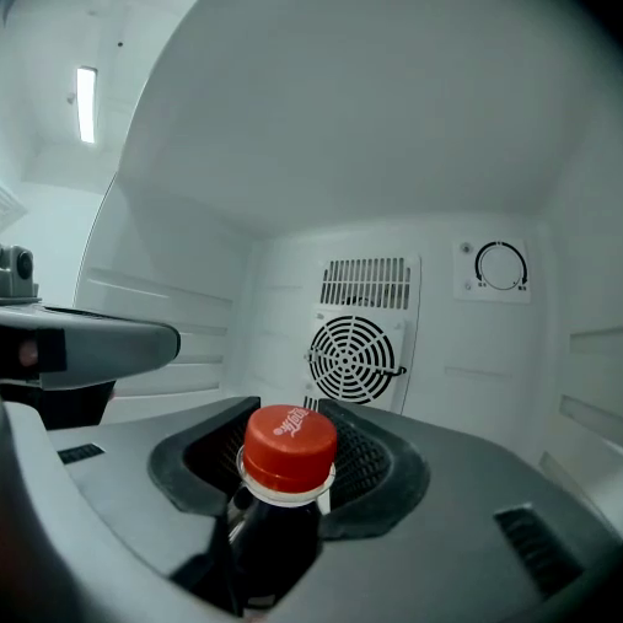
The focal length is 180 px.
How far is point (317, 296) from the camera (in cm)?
19.9
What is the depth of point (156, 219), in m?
0.171
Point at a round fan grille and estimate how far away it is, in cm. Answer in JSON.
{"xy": [355, 358], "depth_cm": 15.7}
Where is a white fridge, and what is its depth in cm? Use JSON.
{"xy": [203, 186], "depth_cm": 14.9}
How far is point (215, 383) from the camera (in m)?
0.251
